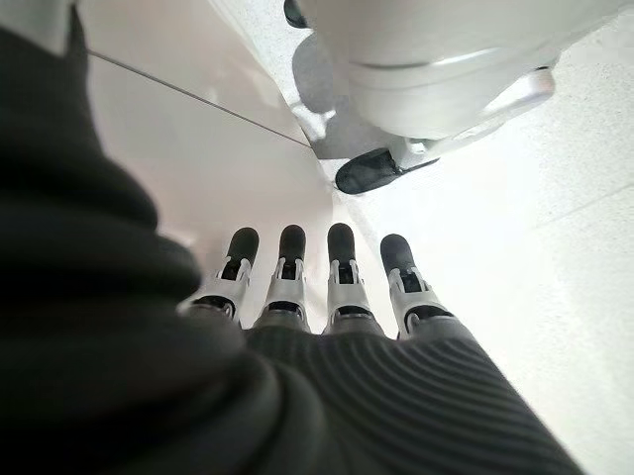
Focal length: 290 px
If you stretched a string from the spot at [304, 120] straight to the spot at [544, 264], how long would it be?
Options: 29 centimeters | 46 centimeters | 18 centimeters
Answer: 46 centimeters
Estimate the camera's range to the spot at [564, 139].
Options: 63 centimeters | 31 centimeters | 89 centimeters | 44 centimeters
Answer: 44 centimeters
Tell me how far into the scene the spot at [502, 350] sits, measured from the camera.
Options: 32 centimeters | 50 centimeters | 78 centimeters | 21 centimeters
Answer: 50 centimeters
Less than 33 centimeters from the camera: is that where the spot at [544, 264] is?
Options: Yes | No
Answer: No
Tell me how far into the scene the spot at [592, 205] sits, measured from the camera.
Options: 84 centimeters | 45 centimeters
Answer: 45 centimeters
I want to know how far the spot at [521, 365] is from the camera.
Options: 90 centimeters | 50 centimeters | 162 centimeters
Answer: 50 centimeters
